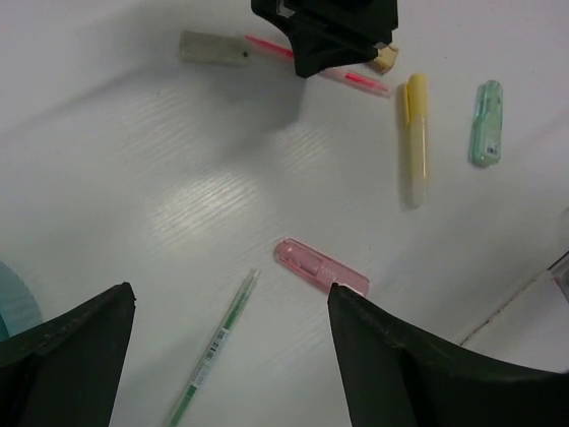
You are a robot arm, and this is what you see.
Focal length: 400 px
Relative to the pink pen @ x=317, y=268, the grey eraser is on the left in the image.
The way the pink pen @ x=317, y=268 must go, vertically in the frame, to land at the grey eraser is up.
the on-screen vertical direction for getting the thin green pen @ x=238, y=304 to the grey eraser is up
